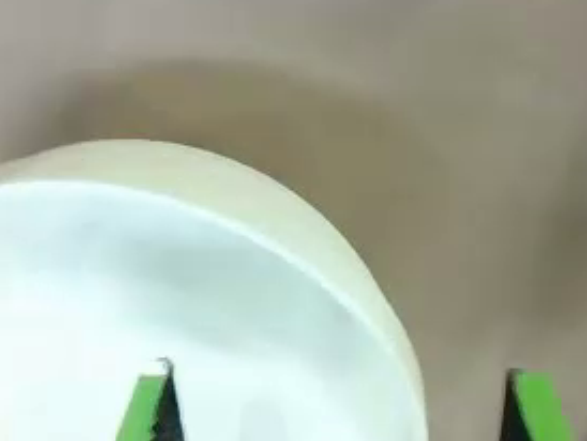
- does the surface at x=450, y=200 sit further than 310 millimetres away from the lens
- Nope.
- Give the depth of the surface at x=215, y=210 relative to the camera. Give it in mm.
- Approximately 120 millimetres.
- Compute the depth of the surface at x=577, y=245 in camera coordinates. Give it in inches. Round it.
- Close to 6 inches.
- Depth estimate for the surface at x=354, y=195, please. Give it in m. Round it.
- That's 0.16 metres.
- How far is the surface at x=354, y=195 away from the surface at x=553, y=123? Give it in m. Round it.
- Straight line: 0.04 metres.
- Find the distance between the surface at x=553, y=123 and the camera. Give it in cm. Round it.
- I'd estimate 15 centimetres.
